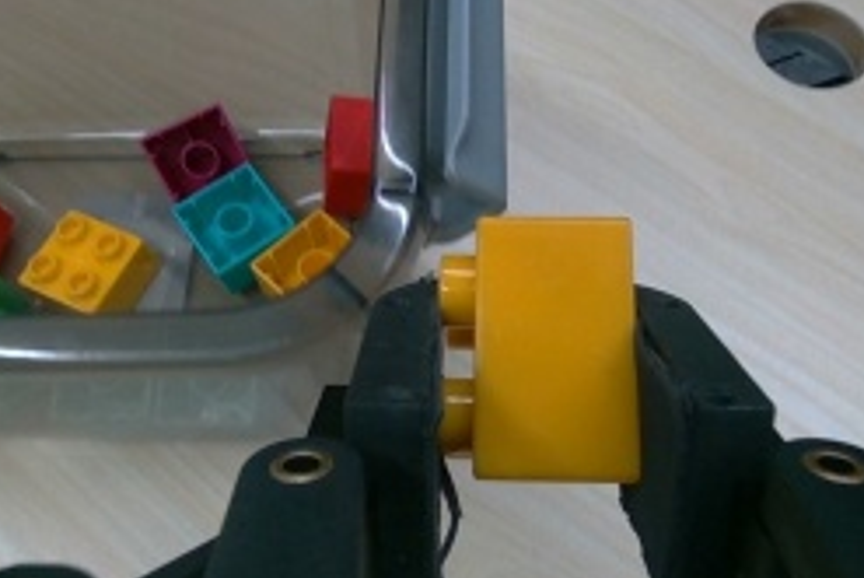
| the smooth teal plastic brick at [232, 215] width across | 3cm |
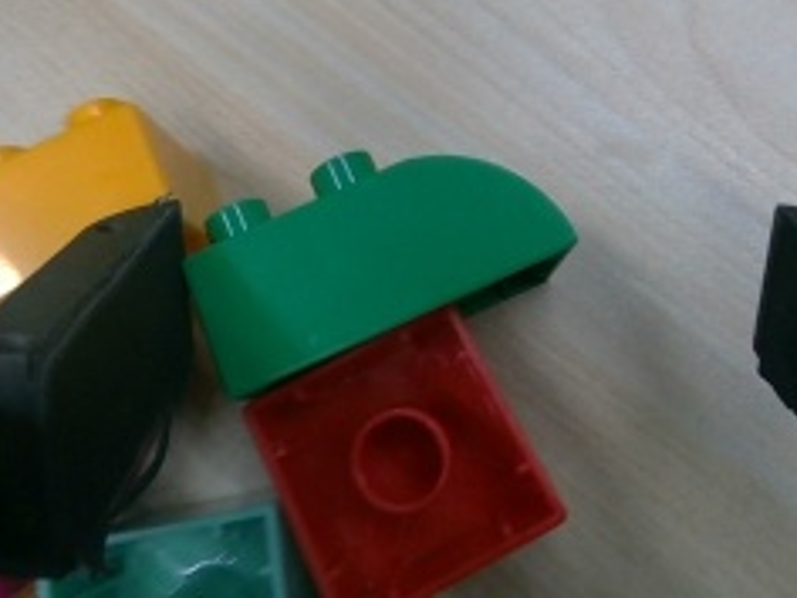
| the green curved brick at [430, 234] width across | 2cm |
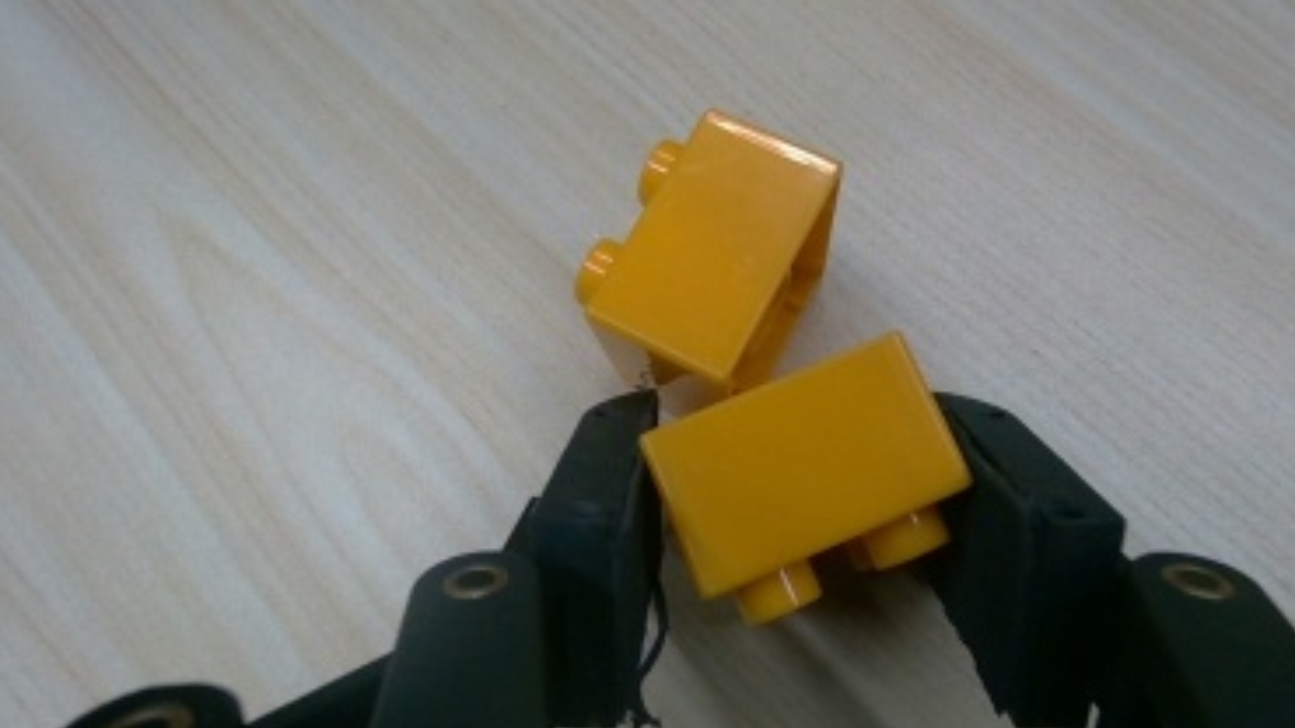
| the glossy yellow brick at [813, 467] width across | 2cm |
